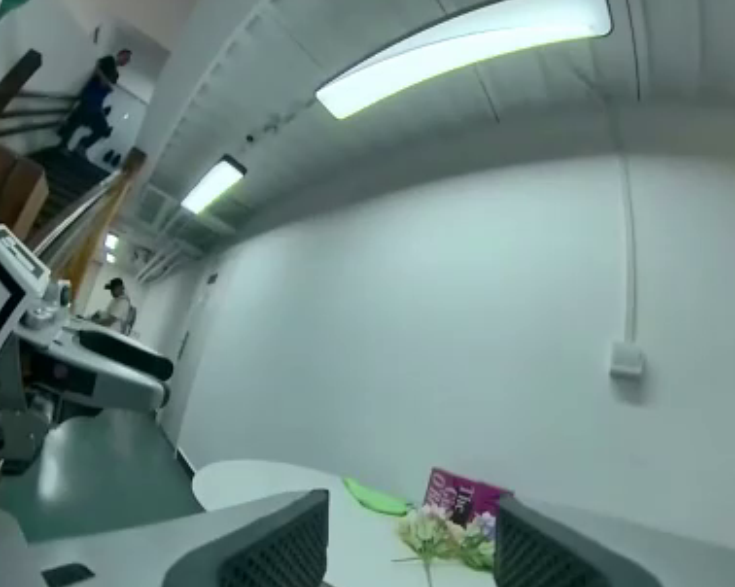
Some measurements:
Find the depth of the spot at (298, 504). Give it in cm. Roughly 7.5 cm from the viewpoint.
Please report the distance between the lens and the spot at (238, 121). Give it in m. The camera is 1.915 m from the spot at (238, 121).
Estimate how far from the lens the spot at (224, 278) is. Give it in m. It's 2.800 m away.
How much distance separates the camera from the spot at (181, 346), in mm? 3001 mm.
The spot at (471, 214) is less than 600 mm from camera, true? no
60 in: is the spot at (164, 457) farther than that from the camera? yes
